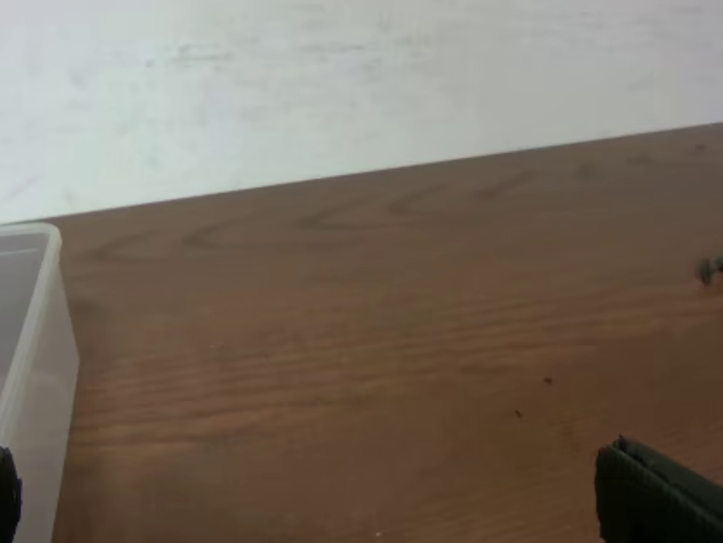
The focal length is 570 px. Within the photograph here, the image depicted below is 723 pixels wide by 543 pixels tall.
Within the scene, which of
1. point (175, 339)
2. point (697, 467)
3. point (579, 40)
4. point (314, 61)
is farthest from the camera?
point (579, 40)

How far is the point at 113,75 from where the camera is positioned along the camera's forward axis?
522 mm

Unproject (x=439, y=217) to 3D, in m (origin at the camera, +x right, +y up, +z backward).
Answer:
(0.076, 0.053, -0.563)

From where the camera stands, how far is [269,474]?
0.30 m

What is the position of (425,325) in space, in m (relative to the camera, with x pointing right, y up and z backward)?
(0.046, -0.039, -0.415)

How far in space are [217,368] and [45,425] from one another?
12.1cm

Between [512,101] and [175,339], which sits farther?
[512,101]

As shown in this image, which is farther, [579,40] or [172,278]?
[579,40]

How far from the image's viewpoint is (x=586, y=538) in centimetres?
8.7

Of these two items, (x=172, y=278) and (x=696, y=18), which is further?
(x=696, y=18)

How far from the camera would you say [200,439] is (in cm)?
31.8

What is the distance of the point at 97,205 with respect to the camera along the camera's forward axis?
22.69 inches

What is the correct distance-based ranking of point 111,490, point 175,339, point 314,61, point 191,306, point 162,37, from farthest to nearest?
point 314,61, point 162,37, point 191,306, point 175,339, point 111,490

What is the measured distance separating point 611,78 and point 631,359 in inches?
18.35

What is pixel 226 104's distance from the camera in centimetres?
57.2

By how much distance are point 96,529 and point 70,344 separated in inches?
4.73

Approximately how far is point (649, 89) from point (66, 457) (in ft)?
2.53

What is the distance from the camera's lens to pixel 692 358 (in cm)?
38.6

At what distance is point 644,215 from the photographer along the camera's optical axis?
1.862 feet

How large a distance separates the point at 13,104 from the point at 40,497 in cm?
53.7

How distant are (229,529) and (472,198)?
0.43 metres

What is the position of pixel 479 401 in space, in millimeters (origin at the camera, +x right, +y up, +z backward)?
(71, -79, -349)

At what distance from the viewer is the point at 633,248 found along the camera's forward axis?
1.685 ft
